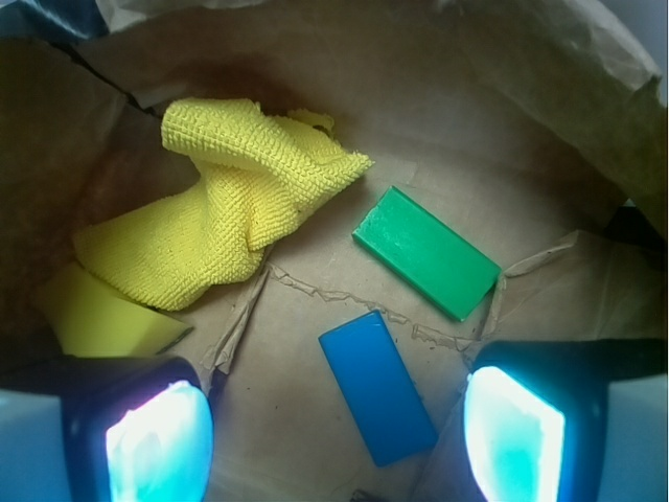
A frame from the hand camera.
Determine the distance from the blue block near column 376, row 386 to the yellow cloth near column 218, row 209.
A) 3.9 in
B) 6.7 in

A) 3.9 in

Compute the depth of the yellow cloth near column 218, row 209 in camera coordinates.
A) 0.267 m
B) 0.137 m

B) 0.137 m

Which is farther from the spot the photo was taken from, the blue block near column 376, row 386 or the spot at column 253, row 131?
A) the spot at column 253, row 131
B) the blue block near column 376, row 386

B) the blue block near column 376, row 386

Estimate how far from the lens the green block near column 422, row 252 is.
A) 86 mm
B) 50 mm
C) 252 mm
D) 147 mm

D) 147 mm

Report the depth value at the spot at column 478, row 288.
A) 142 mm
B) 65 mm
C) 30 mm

A) 142 mm

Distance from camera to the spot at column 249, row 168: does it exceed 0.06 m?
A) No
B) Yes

B) Yes

